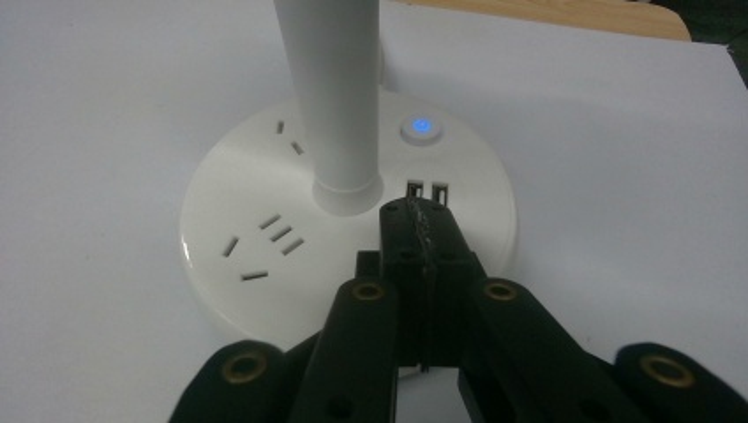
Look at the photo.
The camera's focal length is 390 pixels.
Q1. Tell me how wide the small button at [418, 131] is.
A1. About 1.6 centimeters.

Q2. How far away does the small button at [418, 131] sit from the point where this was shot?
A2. About 14.9 centimeters.

